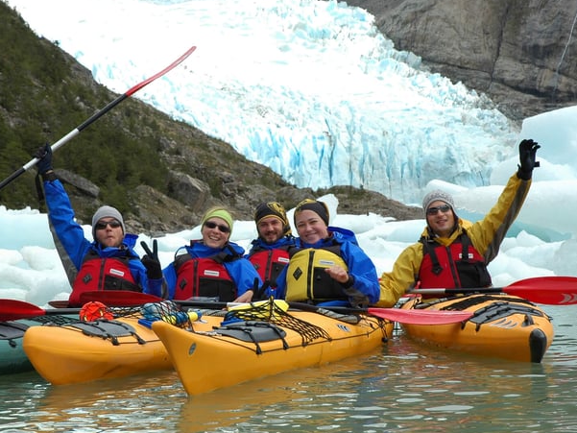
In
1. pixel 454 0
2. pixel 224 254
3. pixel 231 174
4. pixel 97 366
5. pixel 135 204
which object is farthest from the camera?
pixel 454 0

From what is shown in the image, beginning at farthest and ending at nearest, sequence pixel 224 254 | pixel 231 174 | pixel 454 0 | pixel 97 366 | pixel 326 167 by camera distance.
pixel 454 0, pixel 326 167, pixel 231 174, pixel 224 254, pixel 97 366

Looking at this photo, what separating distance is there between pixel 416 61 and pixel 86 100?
16.6 metres

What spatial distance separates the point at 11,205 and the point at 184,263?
38.1ft

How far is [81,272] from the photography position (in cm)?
551

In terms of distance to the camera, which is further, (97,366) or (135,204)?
(135,204)

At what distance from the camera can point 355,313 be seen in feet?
18.0

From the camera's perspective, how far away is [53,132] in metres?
19.4

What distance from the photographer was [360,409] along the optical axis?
373cm

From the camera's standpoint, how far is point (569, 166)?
1405 cm

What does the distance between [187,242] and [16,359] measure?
7.30m

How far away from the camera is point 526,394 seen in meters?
4.01

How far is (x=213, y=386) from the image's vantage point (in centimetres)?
415

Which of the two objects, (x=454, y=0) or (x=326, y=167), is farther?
(x=454, y=0)

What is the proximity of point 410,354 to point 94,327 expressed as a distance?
203cm

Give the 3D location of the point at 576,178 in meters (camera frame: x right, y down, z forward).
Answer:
(4.53, -0.60, 13.97)

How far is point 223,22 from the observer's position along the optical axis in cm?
3441

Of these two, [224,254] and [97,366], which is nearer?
[97,366]

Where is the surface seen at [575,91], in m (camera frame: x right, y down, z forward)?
(12.53, -5.45, 38.83)

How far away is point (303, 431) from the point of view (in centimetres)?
335

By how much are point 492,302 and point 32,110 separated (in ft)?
53.5

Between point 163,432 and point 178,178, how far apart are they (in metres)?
17.6

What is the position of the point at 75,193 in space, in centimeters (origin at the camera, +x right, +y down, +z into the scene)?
(-439, -48, 1772)
